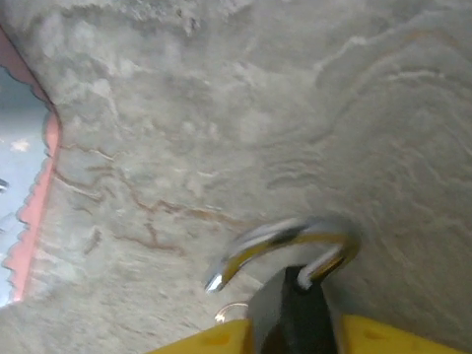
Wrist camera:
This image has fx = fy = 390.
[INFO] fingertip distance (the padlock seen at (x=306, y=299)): 1.1 centimeters
